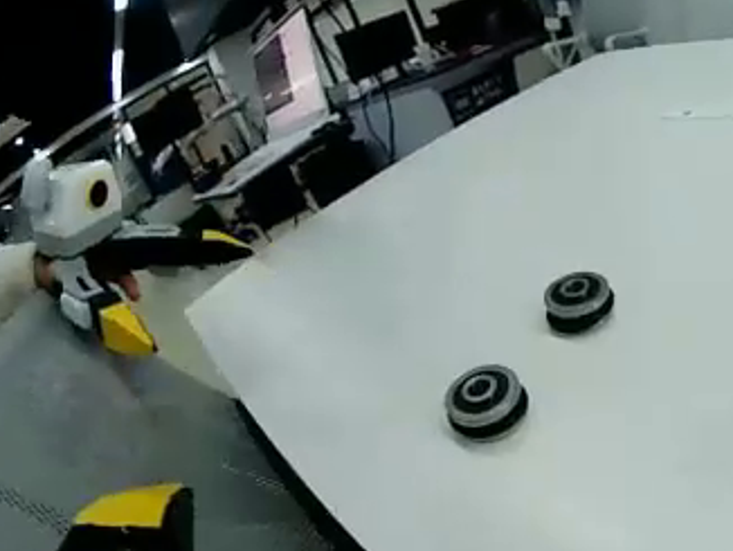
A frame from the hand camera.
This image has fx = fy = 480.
depth at pixel [576, 428] (cm): 20.9
pixel [207, 212] depth (cm): 406.7
depth order pixel [534, 527] vs pixel [315, 268] - farther: pixel [315, 268]
Euclidean pixel [646, 306]–pixel [475, 100] (cm): 227.2
